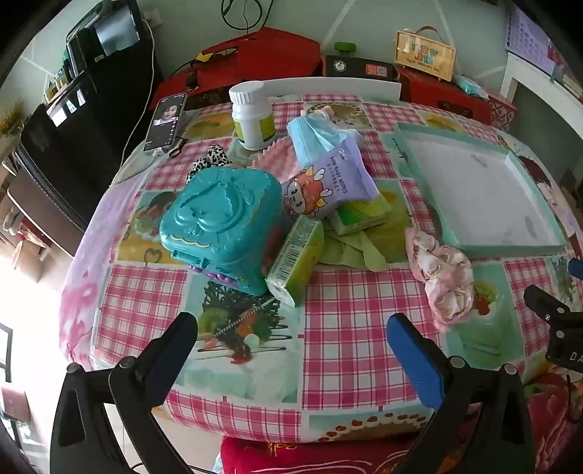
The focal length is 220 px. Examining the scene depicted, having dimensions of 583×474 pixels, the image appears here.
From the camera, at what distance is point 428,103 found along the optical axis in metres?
0.435

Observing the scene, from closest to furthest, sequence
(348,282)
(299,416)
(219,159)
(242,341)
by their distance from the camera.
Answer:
(299,416) → (242,341) → (348,282) → (219,159)

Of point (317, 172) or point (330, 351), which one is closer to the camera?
point (330, 351)

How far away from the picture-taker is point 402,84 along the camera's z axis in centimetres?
44.9

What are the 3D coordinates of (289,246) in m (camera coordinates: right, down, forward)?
(-0.001, -0.003, 0.170)

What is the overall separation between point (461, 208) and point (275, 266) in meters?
0.247

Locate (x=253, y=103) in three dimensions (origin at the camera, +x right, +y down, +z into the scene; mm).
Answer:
(-50, -196, 249)

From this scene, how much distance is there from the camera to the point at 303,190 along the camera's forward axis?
195 mm

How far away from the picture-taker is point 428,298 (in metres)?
0.162

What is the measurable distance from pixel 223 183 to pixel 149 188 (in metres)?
0.226

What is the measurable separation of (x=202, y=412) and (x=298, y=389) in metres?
0.088

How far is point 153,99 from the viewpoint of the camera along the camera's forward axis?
1.565ft

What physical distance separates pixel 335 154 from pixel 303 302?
0.439ft

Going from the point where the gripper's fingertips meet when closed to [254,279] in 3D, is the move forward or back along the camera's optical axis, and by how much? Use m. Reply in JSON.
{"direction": "forward", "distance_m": 0.037}

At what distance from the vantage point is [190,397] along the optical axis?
0.492 feet

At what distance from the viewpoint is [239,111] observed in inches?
10.15

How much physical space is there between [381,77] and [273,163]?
0.433 meters

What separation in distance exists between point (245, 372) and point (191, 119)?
508 millimetres

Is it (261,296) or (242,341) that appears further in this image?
(261,296)

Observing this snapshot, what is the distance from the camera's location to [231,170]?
0.165 metres

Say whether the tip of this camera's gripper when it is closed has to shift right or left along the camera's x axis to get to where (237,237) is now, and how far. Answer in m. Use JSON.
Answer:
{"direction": "left", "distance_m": 0.032}

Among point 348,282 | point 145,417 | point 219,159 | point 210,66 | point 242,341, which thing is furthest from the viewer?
point 210,66

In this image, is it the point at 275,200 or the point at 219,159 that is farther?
the point at 219,159

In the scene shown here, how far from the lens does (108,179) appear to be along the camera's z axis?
59.1cm

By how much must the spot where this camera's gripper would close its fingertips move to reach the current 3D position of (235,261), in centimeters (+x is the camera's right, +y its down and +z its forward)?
(-3.3, -2.8, 0.2)

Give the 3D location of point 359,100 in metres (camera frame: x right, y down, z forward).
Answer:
(0.146, -0.320, 0.384)

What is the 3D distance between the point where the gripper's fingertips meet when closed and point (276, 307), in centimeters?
6.7
